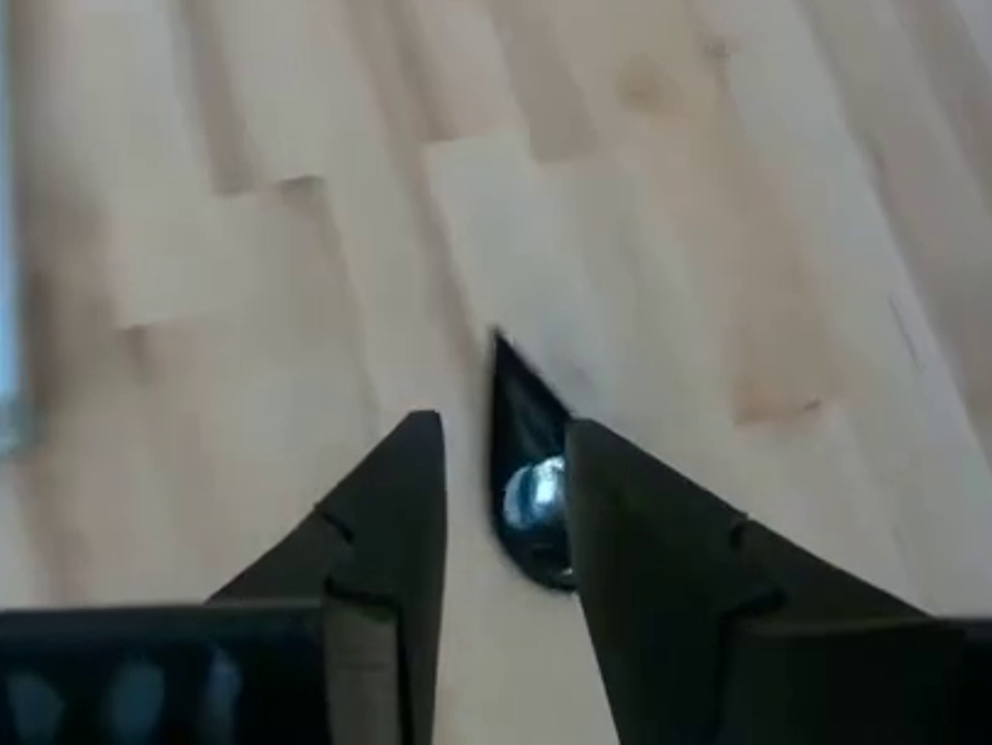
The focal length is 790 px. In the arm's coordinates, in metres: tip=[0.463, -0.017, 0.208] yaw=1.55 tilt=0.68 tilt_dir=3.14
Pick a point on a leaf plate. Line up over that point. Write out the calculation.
Leaf plate: at (526, 494)
Where the gripper would land: (478, 532)
Error right in the image ≈ 0.017 m
Error up in the image ≈ 0.013 m
Image right, in the arm's axes = (cos(yaw), sin(yaw)) = (cos(1.55), sin(1.55)) = (0.021, 1.000)
Image up, in the arm's axes = (-sin(yaw), cos(yaw)) = (-1.000, 0.021)
Move = error right × image right + error up × image up = 0.017 × (0.021, 1.000) + 0.013 × (-1.000, 0.021) = (-0.013, 0.017) m
Goal = tip + move = (0.463, -0.017) + (-0.013, 0.017) = (0.450, 0.000) m
Length of the move = √((-0.013)² + 0.017²) = 0.021 m
Already lined up (within 0.02 m)? 0.021 ≥ 0.02, so no
